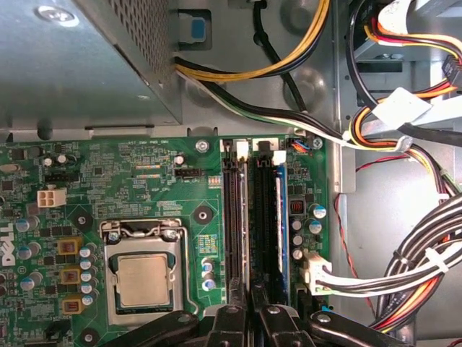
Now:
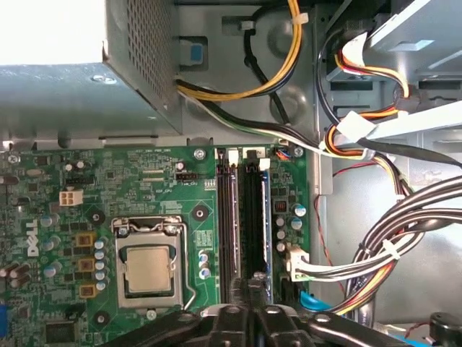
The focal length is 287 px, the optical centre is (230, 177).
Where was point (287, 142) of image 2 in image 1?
[304, 132]
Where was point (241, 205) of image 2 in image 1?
[250, 205]
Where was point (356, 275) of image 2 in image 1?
[392, 290]
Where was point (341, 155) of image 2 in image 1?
[370, 147]
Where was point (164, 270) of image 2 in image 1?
[161, 281]
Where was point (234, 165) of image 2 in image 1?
[243, 158]
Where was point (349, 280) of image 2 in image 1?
[382, 296]
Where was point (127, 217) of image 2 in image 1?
[118, 220]
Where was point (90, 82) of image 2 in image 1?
[39, 21]
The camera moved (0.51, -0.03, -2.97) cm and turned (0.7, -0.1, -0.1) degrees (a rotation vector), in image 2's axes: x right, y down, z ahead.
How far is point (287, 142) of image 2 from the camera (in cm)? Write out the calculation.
In image 1: (304, 132)
Lens distortion: small
Without the rotation = (304, 132) rotated by (-0.7, 0.1, 0.1) degrees = (304, 136)
Parallax in x = 304 - 287 = 17 px
Pixels from centre = 304 - 230 = 74 px
Depth = (focal length * move right - pixels from centre * move ahead) / parallax = (287 * 0.51 - 74 * (-2.97)) / 17 = (146.37 - (-219.78)) / 17 = 366.15 / 17 = 21.5 cm
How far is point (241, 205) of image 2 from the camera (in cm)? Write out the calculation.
In image 1: (250, 205)
Lens distortion: small
Without the rotation = (250, 205) rotated by (-0.7, 0.1, 0.1) degrees = (250, 209)
Parallax in x = 250 - 241 = 9 px, too small to triangulate
Estimated depth ~ 20.6 cm
